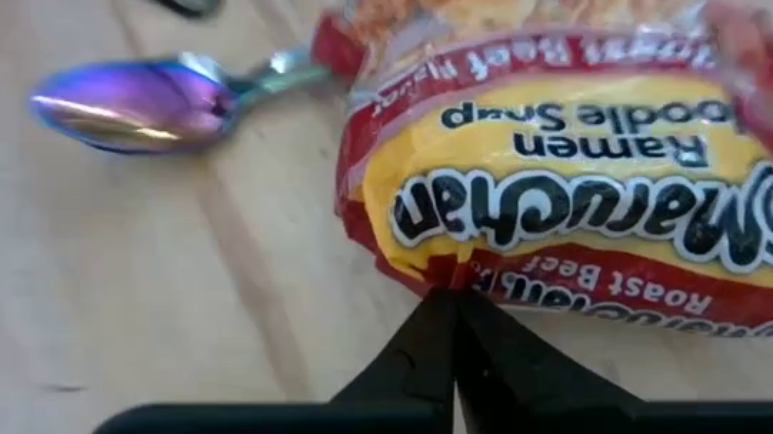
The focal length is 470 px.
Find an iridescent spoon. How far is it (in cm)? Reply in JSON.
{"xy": [136, 102], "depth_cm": 14.3}
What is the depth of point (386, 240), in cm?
9.9
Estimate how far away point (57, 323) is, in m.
0.140
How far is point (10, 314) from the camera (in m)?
0.142
